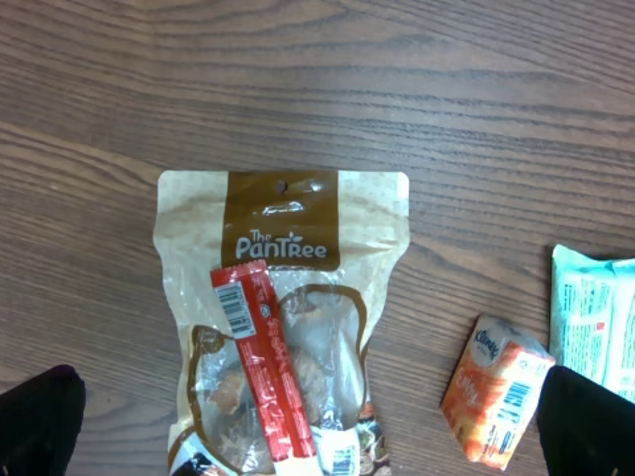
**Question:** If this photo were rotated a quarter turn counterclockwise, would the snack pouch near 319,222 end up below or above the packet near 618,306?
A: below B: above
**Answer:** A: below

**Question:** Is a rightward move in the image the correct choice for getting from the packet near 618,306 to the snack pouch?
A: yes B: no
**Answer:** B: no

